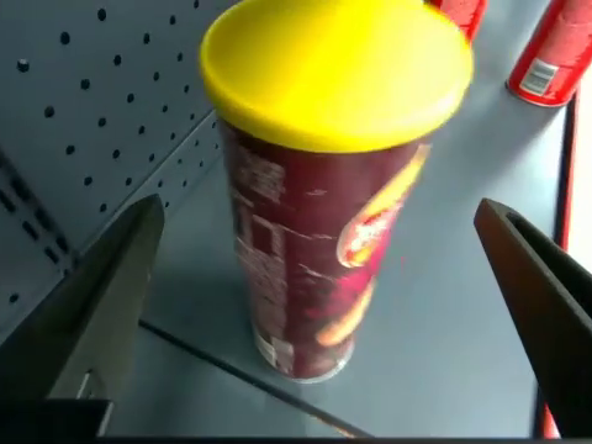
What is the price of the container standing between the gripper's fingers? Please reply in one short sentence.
The price of the container cannot be determined from the photo.
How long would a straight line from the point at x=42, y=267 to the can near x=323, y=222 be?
191 mm.
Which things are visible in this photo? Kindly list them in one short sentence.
The photo shows a maroon canister with a yellow lid, red cans, a grey shelf, a perforated panel and two dark gripper fingers.
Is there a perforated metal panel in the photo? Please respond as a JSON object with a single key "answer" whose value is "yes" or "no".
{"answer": "yes"}
